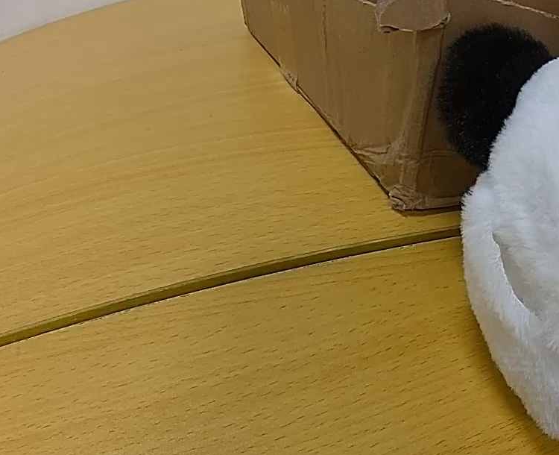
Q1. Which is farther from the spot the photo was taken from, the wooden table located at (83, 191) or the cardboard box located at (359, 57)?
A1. wooden table

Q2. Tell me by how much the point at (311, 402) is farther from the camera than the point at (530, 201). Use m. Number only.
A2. 0.030

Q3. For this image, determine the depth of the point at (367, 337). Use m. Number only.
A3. 0.149

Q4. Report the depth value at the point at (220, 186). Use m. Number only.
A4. 0.220

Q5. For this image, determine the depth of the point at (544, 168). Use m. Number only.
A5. 0.097

